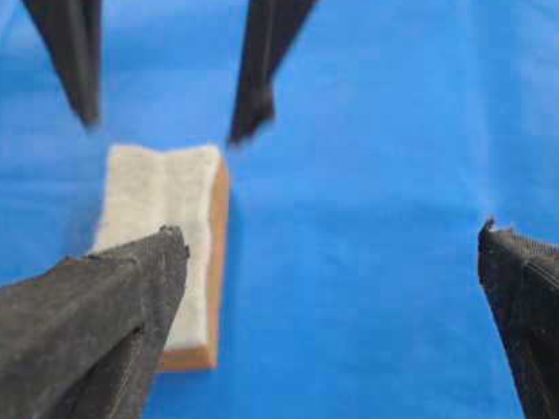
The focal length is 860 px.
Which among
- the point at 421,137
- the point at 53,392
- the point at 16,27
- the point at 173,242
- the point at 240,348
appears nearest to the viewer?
the point at 53,392

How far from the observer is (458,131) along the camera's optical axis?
0.452 metres

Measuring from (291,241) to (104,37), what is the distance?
177 mm

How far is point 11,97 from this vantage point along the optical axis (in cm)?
48.0

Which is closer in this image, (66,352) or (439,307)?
(66,352)

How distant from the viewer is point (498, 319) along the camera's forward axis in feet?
0.505

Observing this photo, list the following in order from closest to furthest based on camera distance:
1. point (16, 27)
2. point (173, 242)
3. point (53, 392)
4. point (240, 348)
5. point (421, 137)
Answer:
1. point (53, 392)
2. point (173, 242)
3. point (240, 348)
4. point (421, 137)
5. point (16, 27)

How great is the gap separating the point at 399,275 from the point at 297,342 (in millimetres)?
60

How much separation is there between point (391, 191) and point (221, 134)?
9.6 cm

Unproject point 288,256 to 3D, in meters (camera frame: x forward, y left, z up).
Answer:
(0.417, -0.005, -0.023)

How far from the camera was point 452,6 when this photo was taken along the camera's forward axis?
1.654 feet

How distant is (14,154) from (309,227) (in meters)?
0.162

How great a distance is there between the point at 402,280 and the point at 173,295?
0.847 ft

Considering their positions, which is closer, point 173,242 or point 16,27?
point 173,242

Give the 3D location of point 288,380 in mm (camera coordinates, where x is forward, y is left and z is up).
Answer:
(382, -4, -76)

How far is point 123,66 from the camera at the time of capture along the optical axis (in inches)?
19.23

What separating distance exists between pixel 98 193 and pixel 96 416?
31.8cm

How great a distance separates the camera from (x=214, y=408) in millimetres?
377

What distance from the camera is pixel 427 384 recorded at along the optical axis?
0.376 metres

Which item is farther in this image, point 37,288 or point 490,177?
point 490,177

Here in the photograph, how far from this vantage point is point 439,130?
0.454 m

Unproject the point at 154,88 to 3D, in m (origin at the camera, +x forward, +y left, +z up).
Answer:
(0.479, 0.068, 0.067)

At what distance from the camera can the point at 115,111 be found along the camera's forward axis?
1.547ft
